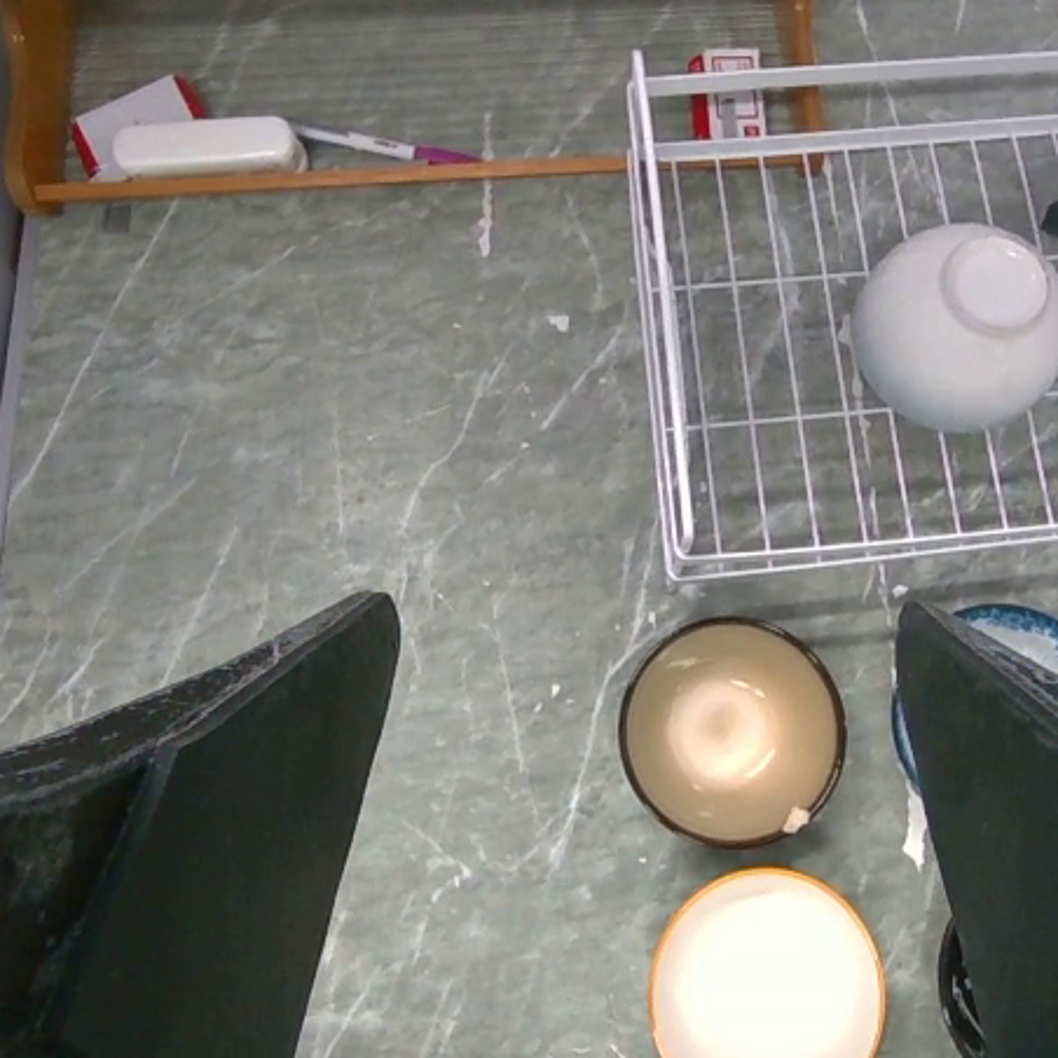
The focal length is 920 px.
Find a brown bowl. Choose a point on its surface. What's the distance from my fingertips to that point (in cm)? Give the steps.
Where the fingertips would meet: pixel (657, 618), depth ≈ 14.9 cm
Brown bowl: pixel (733, 717), depth ≈ 50.1 cm
Forward = object depth - fingertip depth = 50.1 - 14.9 = 35.2 cm
Right of the fingertips ≈ 4.4 cm
Down from the fingertips ≈ 9.9 cm
Distance = √(forward² + right² + down²) = √(35.2² + 4.4² + 9.9²) = 36.8 cm
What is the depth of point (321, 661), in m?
0.12
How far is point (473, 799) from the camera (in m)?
0.49
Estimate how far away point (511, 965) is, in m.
0.47
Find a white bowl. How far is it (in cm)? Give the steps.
Pixel: (963, 326)
Edges: (888, 402), (1037, 253)
Span in the image = √((1037 - 888)² + (402 - 253)²) = 211 px
Physical span ≈ 10.4 cm
Depth = focal length · physical span / span in the image = 920 · 10.4 / 211 = 45.3 cm
